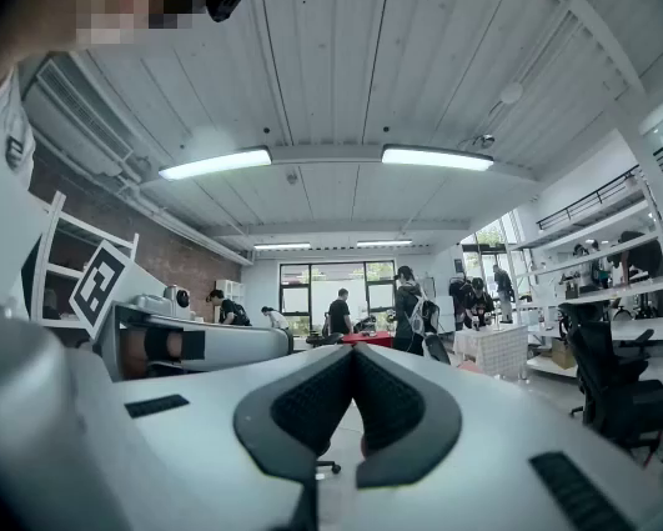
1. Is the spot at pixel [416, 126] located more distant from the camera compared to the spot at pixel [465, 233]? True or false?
false
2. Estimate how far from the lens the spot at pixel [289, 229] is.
12.2 feet
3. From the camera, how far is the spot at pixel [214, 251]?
14.5 feet
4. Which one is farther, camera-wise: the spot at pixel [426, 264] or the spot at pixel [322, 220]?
the spot at pixel [426, 264]
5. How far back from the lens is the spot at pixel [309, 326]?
17.1 feet
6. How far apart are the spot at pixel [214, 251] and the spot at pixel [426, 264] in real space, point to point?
19.1 feet
